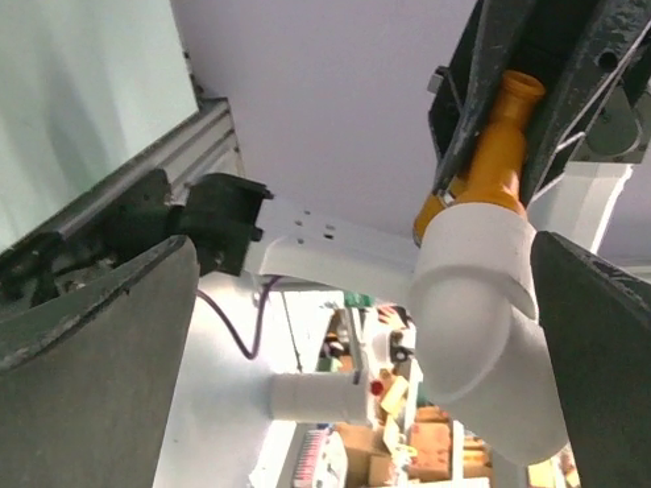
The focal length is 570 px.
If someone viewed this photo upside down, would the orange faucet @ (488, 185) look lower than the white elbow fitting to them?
yes
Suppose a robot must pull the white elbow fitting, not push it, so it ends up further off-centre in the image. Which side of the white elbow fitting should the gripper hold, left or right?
right
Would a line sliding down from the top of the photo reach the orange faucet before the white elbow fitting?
yes
